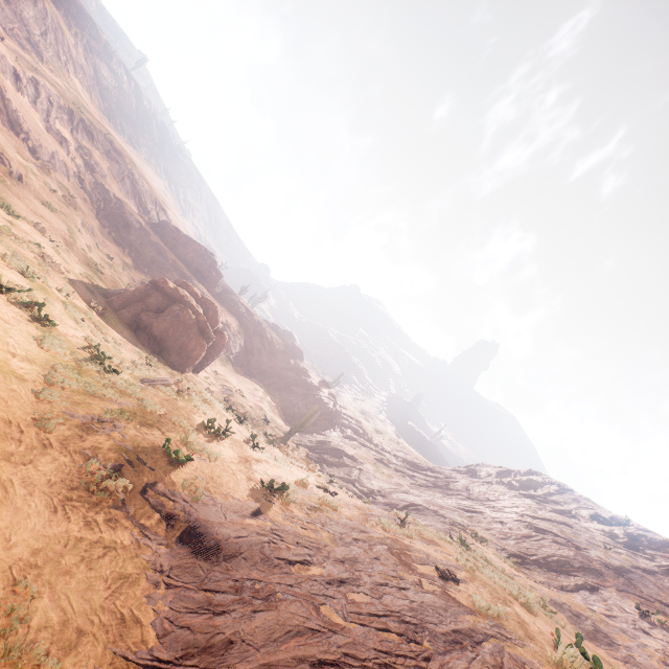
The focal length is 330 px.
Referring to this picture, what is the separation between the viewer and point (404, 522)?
454 inches

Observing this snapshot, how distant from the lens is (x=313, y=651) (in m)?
4.71

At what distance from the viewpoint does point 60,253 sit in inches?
842

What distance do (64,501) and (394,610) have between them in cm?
601

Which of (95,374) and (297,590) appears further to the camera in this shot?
(95,374)

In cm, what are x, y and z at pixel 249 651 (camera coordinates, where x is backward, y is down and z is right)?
(-454, 430, -116)

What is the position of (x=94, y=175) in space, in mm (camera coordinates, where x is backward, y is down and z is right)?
(-43188, -20582, -30974)

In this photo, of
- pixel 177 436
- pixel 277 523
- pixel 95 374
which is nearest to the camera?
pixel 277 523

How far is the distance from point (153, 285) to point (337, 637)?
80.5 ft

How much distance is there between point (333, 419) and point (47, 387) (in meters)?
44.0

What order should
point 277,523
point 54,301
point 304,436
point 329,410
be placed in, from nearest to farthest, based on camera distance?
point 277,523 < point 54,301 < point 304,436 < point 329,410

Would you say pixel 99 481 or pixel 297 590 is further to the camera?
pixel 99 481

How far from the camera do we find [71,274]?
66.5ft

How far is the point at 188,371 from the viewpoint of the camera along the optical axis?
26.6 m

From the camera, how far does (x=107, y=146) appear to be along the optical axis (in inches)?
1923

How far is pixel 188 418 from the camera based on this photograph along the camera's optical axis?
1097 cm

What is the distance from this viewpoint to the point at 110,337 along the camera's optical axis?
16734 mm

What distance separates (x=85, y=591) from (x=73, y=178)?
4860 centimetres

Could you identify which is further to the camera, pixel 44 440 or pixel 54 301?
pixel 54 301

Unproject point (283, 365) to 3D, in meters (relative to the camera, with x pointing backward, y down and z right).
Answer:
(-57.69, 5.32, -8.74)

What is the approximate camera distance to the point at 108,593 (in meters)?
4.80

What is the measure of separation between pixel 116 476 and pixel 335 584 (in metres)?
4.78

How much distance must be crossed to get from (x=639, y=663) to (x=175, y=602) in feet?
56.3
